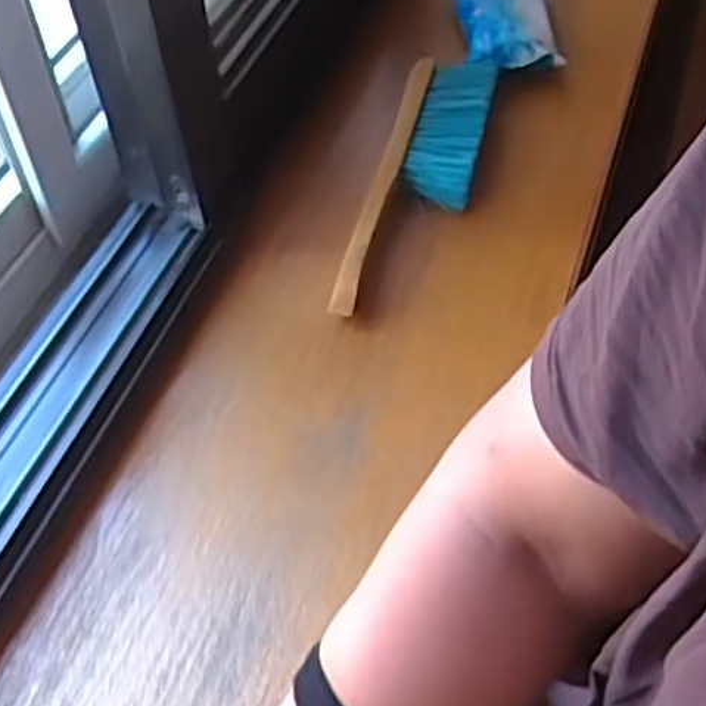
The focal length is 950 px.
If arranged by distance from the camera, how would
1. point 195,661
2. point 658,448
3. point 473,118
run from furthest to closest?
point 473,118 > point 195,661 > point 658,448

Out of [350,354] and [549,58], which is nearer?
[350,354]

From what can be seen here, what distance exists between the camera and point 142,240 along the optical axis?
2.588 ft

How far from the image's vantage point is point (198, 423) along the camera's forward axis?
68.6cm

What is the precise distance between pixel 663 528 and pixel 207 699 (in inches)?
13.66

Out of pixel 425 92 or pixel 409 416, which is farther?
pixel 425 92

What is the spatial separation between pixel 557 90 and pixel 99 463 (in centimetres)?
57.6

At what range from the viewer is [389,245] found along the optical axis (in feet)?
2.485

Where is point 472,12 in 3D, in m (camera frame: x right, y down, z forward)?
(0.127, -0.363, 0.993)

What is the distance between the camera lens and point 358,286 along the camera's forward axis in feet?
2.389

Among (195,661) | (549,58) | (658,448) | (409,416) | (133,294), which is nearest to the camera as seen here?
(658,448)

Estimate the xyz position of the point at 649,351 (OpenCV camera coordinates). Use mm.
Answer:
(90, -1, 289)

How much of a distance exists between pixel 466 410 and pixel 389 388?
0.059m

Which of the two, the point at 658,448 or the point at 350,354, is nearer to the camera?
the point at 658,448

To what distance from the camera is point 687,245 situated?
0.890ft

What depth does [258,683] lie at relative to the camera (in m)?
0.558

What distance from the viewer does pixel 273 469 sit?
663 millimetres

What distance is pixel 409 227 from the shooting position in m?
0.777

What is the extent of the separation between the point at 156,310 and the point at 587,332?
472 mm

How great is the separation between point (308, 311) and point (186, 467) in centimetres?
15.9

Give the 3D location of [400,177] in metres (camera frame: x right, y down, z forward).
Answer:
(0.041, -0.151, 0.812)

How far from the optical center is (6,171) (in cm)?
77.3

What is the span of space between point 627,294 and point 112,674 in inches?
16.23
